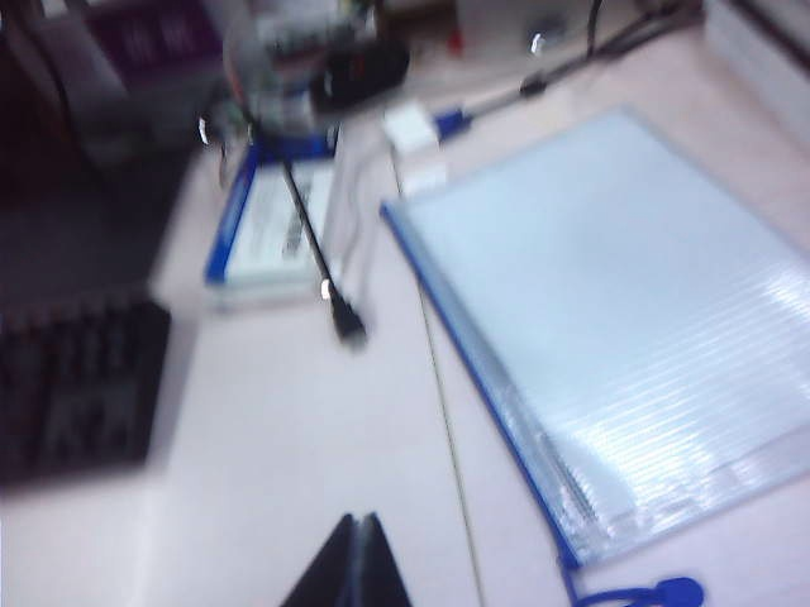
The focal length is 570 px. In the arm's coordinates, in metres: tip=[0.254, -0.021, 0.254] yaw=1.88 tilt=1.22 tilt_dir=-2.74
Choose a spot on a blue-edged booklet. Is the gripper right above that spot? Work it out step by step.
Blue-edged booklet: at (272, 221)
Spot straight below the gripper: below the picture
Error right in the picture ~ -0.165 m
Error up in the picture ~ 0.331 m
Picture right, in the arm's axes = (cos(yaw), sin(yaw)) = (cos(1.88), sin(1.88)) = (-0.304, 0.953)
Picture up, in the arm's axes = (-sin(yaw), cos(yaw)) = (-0.953, -0.304)
Move = error right * picture right + error up * picture up = -0.165 * (-0.304, 0.953) + 0.331 * (-0.953, -0.304) = (-0.265, -0.258) m
New position = tip + move = (0.254, -0.021) + (-0.265, -0.258) = (-0.011, -0.279) m
Distance to move = sqrt((-0.265)**2 + (-0.258)**2) = 0.370 m
Lined up (within 0.02 m)? 0.370 >= 0.02, so no
